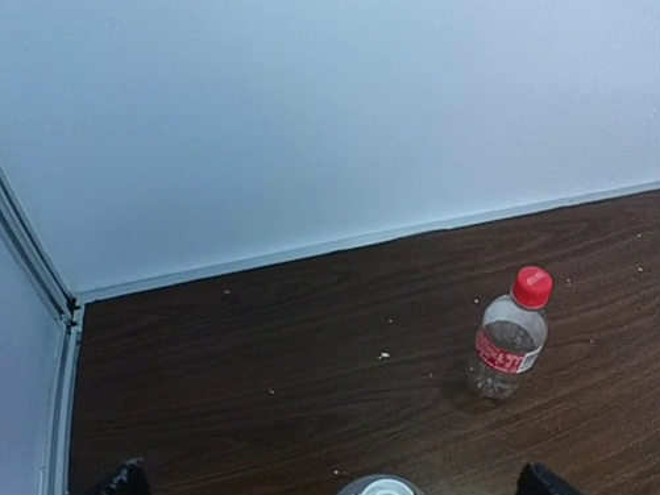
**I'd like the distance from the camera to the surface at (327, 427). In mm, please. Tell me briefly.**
Along the camera's viewing axis, the surface at (327, 427) is 407mm out.

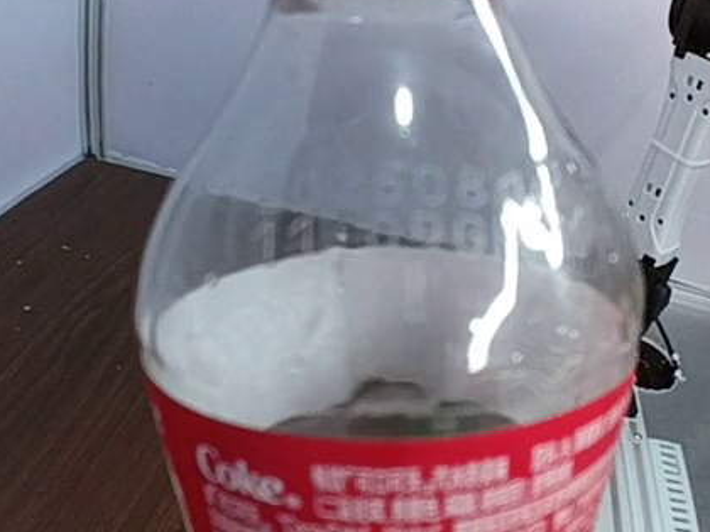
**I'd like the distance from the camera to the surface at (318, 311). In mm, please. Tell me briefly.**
Along the camera's viewing axis, the surface at (318, 311) is 49mm out.

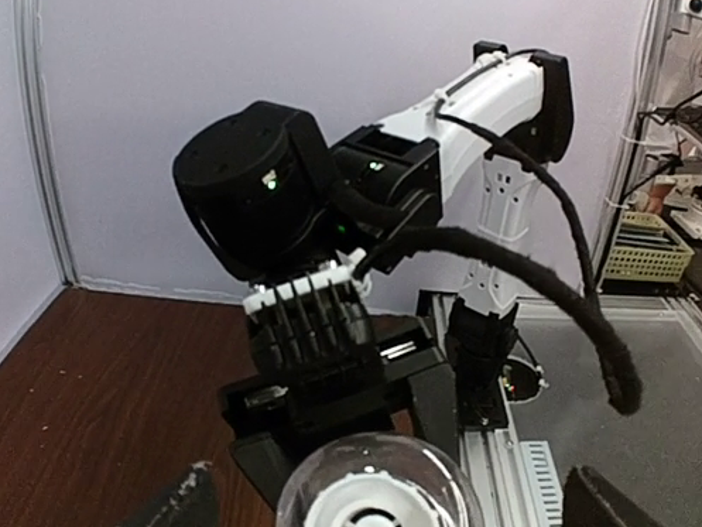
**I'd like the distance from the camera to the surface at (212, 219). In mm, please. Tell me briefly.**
Along the camera's viewing axis, the surface at (212, 219) is 211mm out.

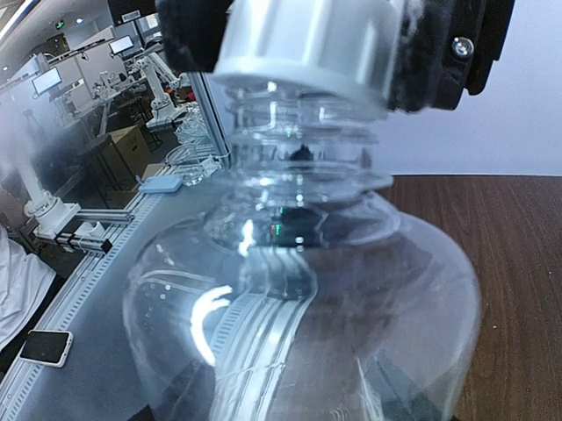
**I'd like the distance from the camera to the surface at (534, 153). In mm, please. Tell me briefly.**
Along the camera's viewing axis, the surface at (534, 153) is 528mm out.

